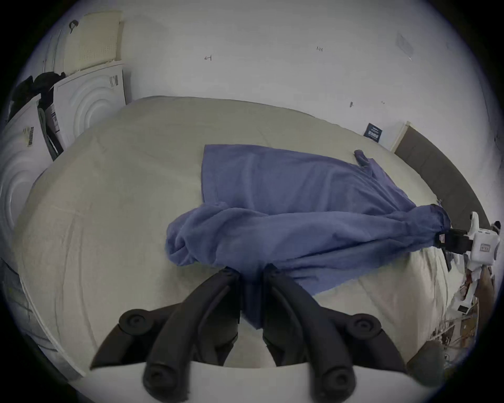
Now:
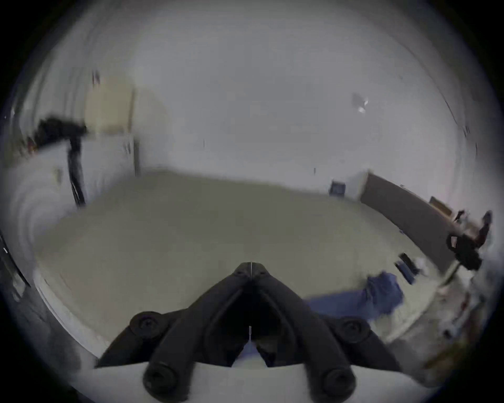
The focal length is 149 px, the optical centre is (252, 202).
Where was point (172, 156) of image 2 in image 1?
[171, 80]
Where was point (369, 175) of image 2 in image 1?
[409, 128]
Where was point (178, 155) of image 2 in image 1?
[177, 78]
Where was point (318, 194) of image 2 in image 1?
[351, 132]
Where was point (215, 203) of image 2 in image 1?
[222, 118]
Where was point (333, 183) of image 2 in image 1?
[369, 126]
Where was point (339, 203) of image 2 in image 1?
[378, 149]
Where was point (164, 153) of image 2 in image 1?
[161, 78]
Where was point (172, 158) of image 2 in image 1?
[170, 83]
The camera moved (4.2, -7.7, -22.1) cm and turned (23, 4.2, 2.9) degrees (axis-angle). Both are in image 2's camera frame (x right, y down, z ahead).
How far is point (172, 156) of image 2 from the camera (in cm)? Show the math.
In image 1: (171, 80)
Lens distortion: too large to triangulate
Depth by eye ≈ 109.4 cm
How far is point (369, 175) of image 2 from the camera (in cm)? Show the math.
In image 1: (409, 128)
Lens distortion: too large to triangulate
Depth by eye ≈ 114.4 cm
